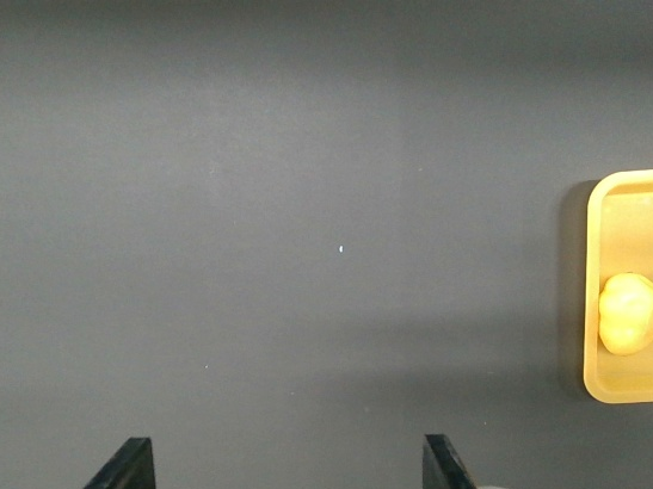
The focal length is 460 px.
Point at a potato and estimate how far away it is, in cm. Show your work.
Pixel: (629, 314)
Opposite edges: (631, 272), (631, 354)
Span in the image = 354 - 272 = 82 px
True span ≈ 9.1 cm
Distance from the camera = focal length × true span / span in the image = 460 × 9.1 / 82 = 51.0 cm
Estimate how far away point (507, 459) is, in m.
0.580
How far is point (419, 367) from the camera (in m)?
0.563
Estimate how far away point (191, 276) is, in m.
0.552
